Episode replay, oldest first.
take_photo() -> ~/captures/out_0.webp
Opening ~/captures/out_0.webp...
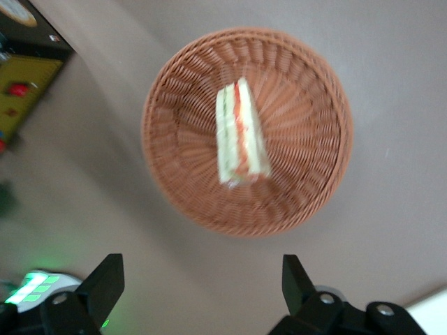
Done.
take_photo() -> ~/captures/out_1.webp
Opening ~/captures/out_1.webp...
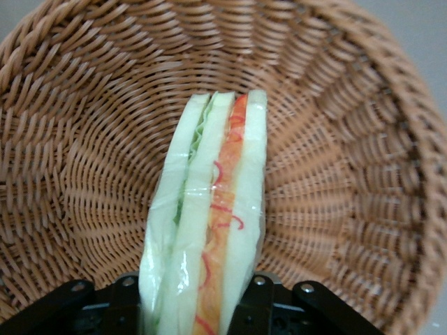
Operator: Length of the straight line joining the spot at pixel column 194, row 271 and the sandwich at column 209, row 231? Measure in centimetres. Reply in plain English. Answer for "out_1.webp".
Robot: In the real scene, the spot at pixel column 194, row 271 and the sandwich at column 209, row 231 are separated by 1.7 centimeters, point to point.
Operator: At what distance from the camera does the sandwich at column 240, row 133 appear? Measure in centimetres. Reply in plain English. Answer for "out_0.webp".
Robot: Looking through the camera, the sandwich at column 240, row 133 is about 33.0 centimeters away.
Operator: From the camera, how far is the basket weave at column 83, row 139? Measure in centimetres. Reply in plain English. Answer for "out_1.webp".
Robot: In camera coordinates, the basket weave at column 83, row 139 has a depth of 20.0 centimeters.
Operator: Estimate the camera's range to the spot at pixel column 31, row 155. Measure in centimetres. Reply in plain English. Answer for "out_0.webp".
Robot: The z-distance from the camera to the spot at pixel column 31, row 155 is 51.0 centimeters.
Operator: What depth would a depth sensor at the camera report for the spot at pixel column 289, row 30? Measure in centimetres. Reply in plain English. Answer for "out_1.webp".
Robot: The range from the camera to the spot at pixel column 289, row 30 is 15.1 centimeters.
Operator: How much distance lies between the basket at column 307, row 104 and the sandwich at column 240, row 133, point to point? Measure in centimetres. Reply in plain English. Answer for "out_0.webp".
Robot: The 3D distance between the basket at column 307, row 104 and the sandwich at column 240, row 133 comes to 12.2 centimeters.
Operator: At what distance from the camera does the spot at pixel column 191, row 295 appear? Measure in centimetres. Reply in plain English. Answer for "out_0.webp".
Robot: The camera sees the spot at pixel column 191, row 295 at a depth of 53.8 centimeters.
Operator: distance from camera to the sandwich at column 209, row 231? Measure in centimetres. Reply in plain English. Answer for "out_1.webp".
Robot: The distance from the camera to the sandwich at column 209, row 231 is 11.2 centimeters.
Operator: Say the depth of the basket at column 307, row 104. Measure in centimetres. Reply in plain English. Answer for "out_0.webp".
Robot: From the lens, the basket at column 307, row 104 is about 38.4 centimeters away.
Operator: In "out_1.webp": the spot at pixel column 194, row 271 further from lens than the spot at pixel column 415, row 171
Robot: no
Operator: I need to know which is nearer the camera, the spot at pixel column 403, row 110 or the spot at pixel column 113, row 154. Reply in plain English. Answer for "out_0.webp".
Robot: In the depth comparison of the spot at pixel column 403, row 110 and the spot at pixel column 113, row 154, the closer one is the spot at pixel column 403, row 110.
